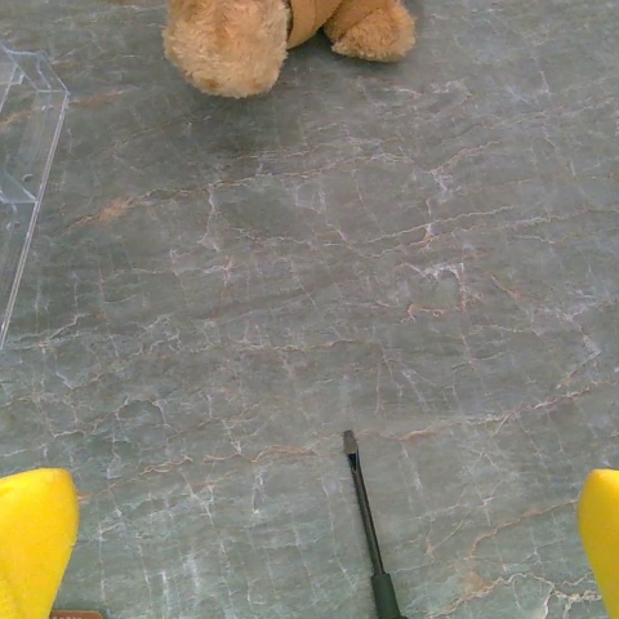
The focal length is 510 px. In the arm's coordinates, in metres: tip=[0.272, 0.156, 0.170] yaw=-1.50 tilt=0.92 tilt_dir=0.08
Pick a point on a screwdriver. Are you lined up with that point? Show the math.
Screwdriver: at (361, 516)
Where the gripper would land if it went straight down: (332, 534)
Offset right in the picture ≈ 0.014 m
Offset up in the picture ≈ 0.007 m
Picture right, in the arm's axes = (cos(yaw), sin(yaw)) = (cos(-1.50), sin(-1.50)) = (0.071, -0.997)
Picture up, in the arm's axes = (-sin(yaw), cos(yaw)) = (0.997, 0.071)
Move = offset right × picture right + offset up × picture up = 0.014 × (0.071, -0.997) + 0.007 × (0.997, 0.071) = (0.008, -0.013) m
Goal = tip + move = (0.272, 0.156) + (0.008, -0.013) = (0.280, 0.143) m
Distance to move = √(0.008² + (-0.013)²) = 0.015 m
Lined up (within 0.02 m)? 0.015 < 0.02, so yes
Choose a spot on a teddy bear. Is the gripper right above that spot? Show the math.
Teddy bear: at (226, 45)
Where the gripper would land if it went straight down: (332, 534)
Offset right in the picture ≈ -0.050 m
Offset up in the picture ≈ 0.212 m
Picture right, in the arm's axes = (cos(yaw), sin(yaw)) = (cos(-1.50), sin(-1.50)) = (0.071, -0.997)
Picture up, in the arm's axes = (-sin(yaw), cos(yaw)) = (0.997, 0.071)
Move = offset right × picture right + offset up × picture up = -0.050 × (0.071, -0.997) + 0.212 × (0.997, 0.071) = (0.208, 0.065) m
Goal = tip + move = (0.272, 0.156) + (0.208, 0.065) = (0.480, 0.221) m
Distance to move = √(0.208² + 0.065²) = 0.218 m
Lined up (within 0.02 m)? 0.218 ≥ 0.02, so no
